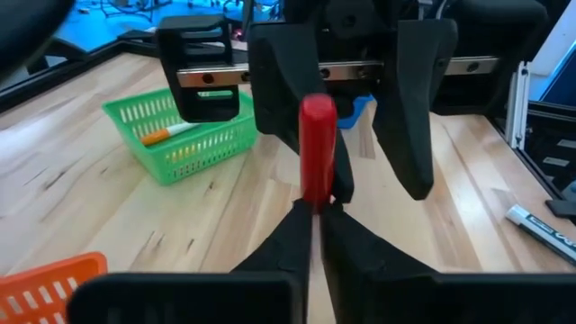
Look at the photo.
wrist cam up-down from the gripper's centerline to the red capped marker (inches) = up by 1.2
